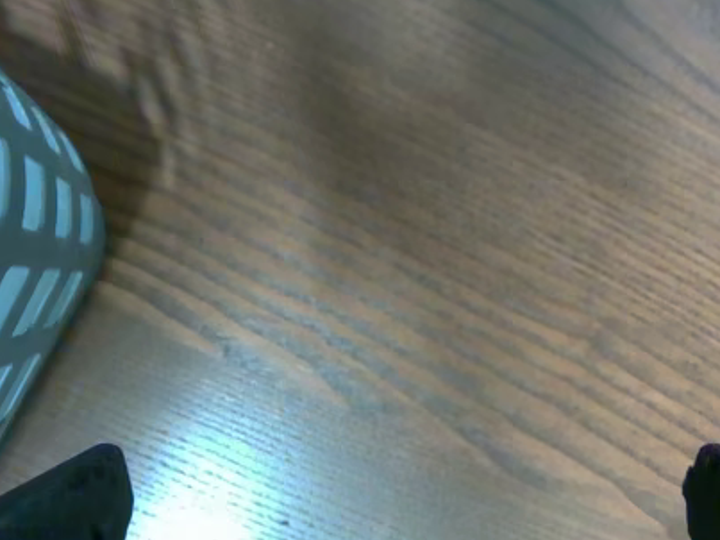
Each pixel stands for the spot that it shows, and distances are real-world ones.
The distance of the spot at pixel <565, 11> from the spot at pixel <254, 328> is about 207 mm.
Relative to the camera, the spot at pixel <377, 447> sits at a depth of 256 mm.
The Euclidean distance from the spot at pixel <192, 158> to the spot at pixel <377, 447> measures 151 mm.
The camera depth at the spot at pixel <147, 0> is 262 mm.
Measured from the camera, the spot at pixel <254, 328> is 256 mm away.
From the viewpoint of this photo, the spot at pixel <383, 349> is 258 mm away.
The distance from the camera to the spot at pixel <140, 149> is 258 mm.
